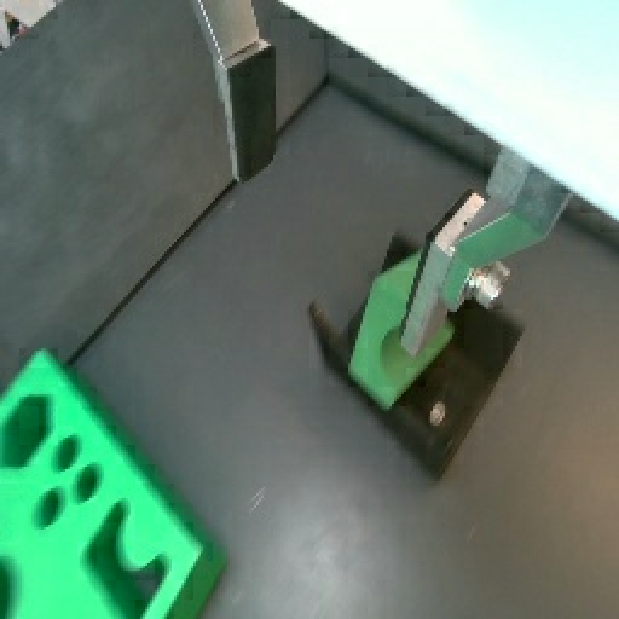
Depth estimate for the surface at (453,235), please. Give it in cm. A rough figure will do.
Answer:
approximately 11 centimeters
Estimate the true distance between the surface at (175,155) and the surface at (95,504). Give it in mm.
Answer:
approximately 281 millimeters
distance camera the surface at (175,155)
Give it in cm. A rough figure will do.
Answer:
approximately 43 centimeters
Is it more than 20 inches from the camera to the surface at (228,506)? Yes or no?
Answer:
no
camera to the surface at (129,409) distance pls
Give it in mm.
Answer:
approximately 370 millimeters
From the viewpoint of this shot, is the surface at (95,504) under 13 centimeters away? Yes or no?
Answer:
no
